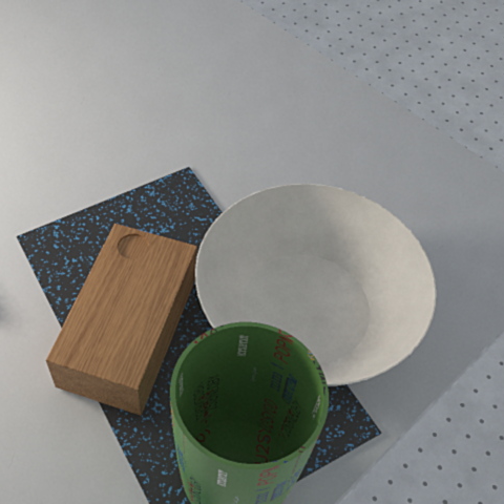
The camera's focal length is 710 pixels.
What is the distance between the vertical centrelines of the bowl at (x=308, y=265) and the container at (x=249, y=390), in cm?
18 cm.
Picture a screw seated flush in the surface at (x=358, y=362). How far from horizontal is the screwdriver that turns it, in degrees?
45 degrees.
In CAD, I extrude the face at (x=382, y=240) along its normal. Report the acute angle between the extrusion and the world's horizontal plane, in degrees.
38 degrees.
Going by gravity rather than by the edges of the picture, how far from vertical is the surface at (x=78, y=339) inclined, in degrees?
90 degrees.
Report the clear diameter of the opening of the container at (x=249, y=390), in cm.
10 cm.
